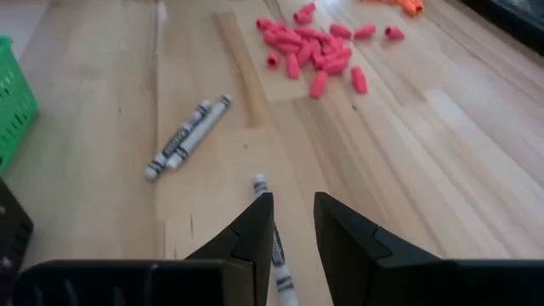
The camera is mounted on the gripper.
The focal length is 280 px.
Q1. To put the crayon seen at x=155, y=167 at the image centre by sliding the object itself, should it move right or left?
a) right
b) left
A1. a

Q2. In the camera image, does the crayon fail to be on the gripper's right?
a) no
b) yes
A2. b

